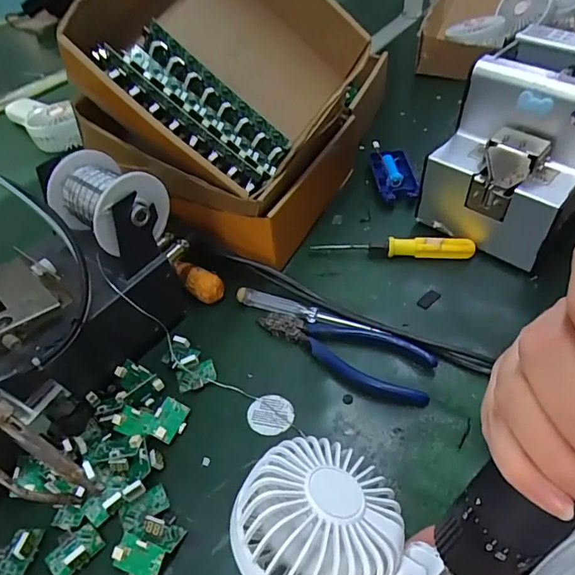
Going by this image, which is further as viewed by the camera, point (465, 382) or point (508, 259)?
point (508, 259)

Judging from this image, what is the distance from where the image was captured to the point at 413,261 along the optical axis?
461 mm

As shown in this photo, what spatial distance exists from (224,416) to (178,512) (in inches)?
2.83

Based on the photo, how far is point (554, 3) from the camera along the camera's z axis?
79.2 centimetres

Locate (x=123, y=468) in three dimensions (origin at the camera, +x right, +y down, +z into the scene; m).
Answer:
(-0.114, 0.126, 0.332)

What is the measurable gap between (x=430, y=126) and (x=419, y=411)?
43.5 cm

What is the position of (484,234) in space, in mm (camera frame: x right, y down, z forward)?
(186, -50, 443)

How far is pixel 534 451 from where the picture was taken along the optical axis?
6.29 inches

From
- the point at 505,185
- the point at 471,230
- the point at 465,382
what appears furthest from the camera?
the point at 471,230

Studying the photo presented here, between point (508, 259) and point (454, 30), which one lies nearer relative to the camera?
point (508, 259)

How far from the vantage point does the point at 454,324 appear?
1.317 feet

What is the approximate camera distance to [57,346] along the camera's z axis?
1.069ft

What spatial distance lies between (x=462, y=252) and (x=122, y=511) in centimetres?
35.7

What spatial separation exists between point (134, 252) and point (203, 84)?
0.169 meters

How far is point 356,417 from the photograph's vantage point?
355 millimetres

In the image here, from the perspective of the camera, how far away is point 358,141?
58.6 centimetres

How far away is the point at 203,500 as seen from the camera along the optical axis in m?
0.320

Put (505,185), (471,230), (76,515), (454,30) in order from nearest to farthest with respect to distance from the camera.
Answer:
(76,515), (505,185), (471,230), (454,30)

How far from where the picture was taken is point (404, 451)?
1.094ft

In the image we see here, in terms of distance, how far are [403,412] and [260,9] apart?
0.412 metres

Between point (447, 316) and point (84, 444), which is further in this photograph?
point (447, 316)

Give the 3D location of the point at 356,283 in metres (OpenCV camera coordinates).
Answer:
(0.065, -0.004, 0.445)

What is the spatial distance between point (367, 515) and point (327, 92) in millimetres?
428
